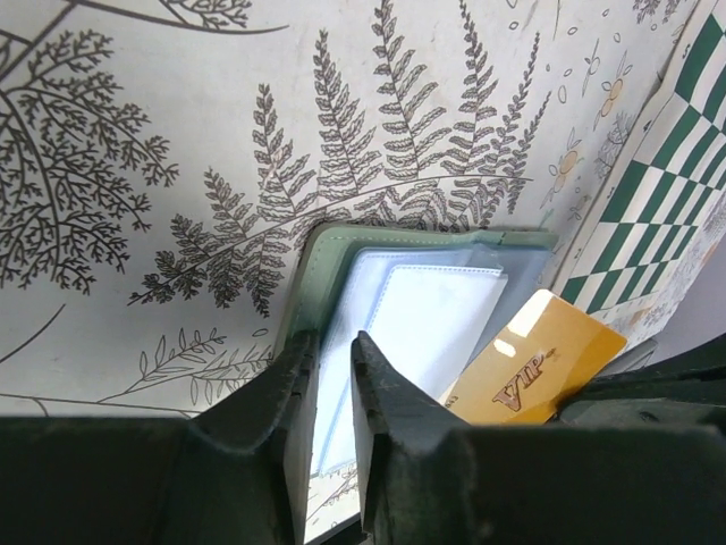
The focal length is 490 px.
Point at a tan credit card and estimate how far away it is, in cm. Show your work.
Position in the image: (554, 346)
Edges: (496, 337), (564, 398)
Size in pixels = √((564 − 496)² + (398 − 337)²) = 91 px
Real size ≈ 3.8 cm
Depth = focal length × real size ÷ size in pixels = 490 × 3.8 ÷ 91 = 20.5 cm
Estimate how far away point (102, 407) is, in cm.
11.4
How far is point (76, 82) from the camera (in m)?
0.08
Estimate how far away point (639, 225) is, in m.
0.34
